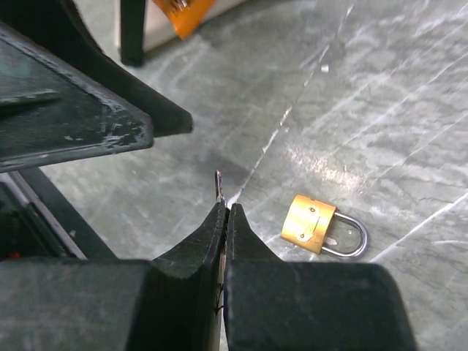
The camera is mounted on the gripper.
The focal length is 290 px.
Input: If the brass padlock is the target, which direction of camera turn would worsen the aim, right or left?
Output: left
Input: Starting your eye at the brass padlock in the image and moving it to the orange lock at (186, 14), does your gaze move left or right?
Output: left
